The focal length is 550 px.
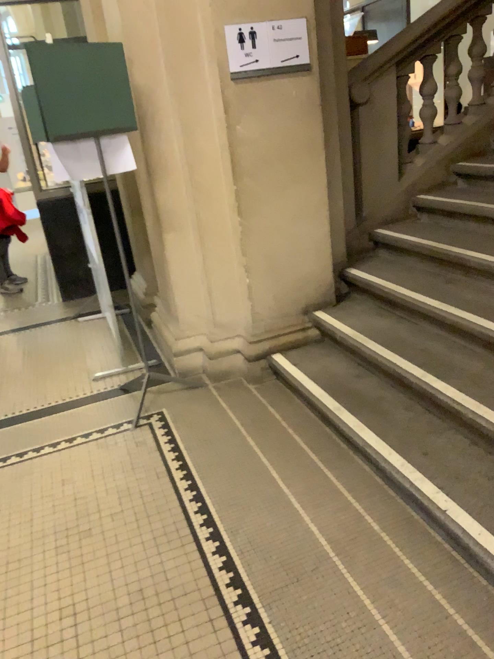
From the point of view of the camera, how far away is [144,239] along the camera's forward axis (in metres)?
4.07

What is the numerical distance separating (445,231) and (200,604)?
2434 mm

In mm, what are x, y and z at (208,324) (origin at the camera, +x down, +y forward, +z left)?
(-19, 3254, 233)

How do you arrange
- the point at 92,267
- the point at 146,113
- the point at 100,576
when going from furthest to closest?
1. the point at 92,267
2. the point at 146,113
3. the point at 100,576

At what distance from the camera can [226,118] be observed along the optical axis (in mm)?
2771

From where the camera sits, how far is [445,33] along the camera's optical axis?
3.48 meters

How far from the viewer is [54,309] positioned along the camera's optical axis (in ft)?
16.0

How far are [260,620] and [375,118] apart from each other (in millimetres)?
2876

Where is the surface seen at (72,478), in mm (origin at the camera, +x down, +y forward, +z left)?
(679, 2484, 791)

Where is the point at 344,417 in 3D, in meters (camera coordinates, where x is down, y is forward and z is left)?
(0.39, 2.40, -0.42)

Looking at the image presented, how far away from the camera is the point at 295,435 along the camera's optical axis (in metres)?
2.60

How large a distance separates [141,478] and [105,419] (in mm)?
618

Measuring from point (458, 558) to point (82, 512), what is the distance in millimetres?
1434

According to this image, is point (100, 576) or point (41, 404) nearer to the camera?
point (100, 576)

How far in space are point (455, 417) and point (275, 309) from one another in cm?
124

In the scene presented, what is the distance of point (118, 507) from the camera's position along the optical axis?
7.42 feet

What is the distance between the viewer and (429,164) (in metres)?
3.63

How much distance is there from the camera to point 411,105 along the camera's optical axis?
3584 mm

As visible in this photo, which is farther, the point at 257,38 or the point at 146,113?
the point at 146,113

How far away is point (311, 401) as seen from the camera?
2.68 m

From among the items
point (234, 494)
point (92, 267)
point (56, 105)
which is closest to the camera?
point (234, 494)

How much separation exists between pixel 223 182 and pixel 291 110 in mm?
496
